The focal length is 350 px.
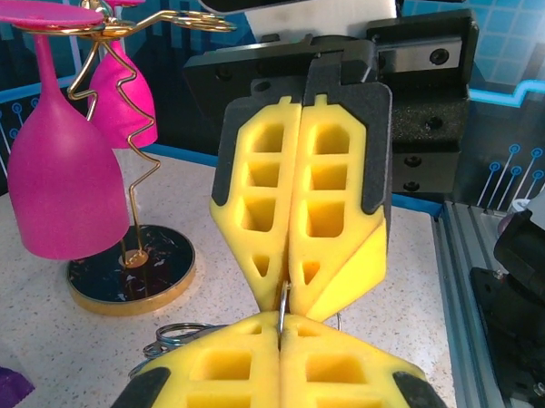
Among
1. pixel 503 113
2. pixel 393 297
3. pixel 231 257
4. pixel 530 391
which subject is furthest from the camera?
pixel 503 113

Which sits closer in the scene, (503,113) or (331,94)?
(331,94)

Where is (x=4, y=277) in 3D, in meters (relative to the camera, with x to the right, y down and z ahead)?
(-0.331, 0.091, 0.435)

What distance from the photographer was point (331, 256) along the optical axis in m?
0.09

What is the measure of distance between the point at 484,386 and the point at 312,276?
380mm

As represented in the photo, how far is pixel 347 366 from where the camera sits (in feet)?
0.23

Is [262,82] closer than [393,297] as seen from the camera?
Yes

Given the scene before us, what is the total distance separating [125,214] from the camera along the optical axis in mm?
305

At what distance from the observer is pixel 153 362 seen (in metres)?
0.07

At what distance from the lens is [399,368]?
6.5cm

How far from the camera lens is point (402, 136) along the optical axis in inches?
5.35

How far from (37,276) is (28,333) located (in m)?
0.09

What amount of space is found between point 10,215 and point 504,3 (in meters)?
0.82

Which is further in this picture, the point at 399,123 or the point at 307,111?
the point at 399,123

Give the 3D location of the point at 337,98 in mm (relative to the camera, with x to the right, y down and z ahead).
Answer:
(19, -32, 105)

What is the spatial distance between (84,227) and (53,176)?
0.145 ft

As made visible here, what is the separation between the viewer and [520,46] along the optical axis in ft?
1.79

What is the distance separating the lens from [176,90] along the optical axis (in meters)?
0.76

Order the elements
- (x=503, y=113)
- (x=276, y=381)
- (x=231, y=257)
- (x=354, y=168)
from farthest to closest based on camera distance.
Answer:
(x=503, y=113)
(x=231, y=257)
(x=354, y=168)
(x=276, y=381)

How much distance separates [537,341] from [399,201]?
1.148 feet

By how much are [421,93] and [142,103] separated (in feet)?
1.23

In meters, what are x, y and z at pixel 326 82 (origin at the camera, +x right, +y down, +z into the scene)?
(0.017, -0.038, 0.108)

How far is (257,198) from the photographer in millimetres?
102
